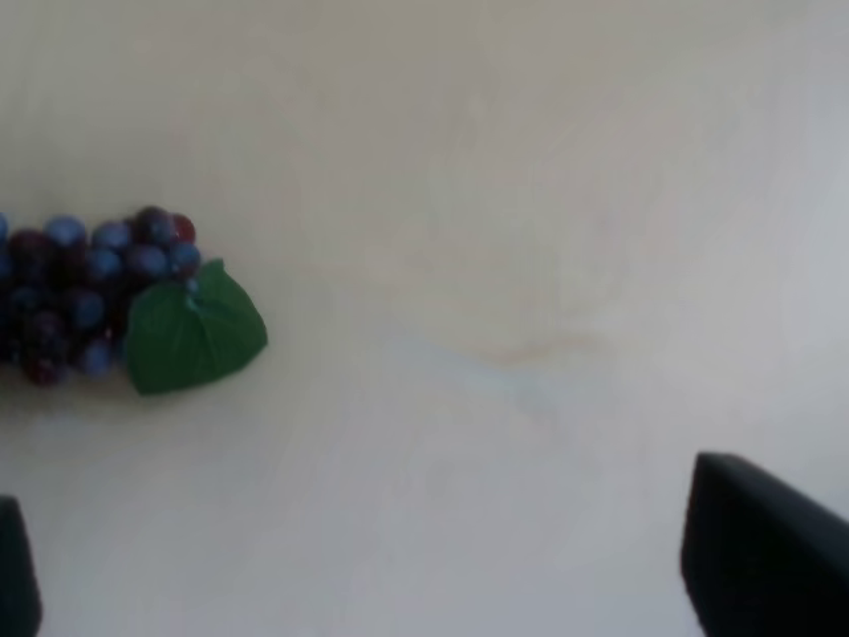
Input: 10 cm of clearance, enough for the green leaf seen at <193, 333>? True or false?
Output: true
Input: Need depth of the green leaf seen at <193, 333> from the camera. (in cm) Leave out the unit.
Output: 36
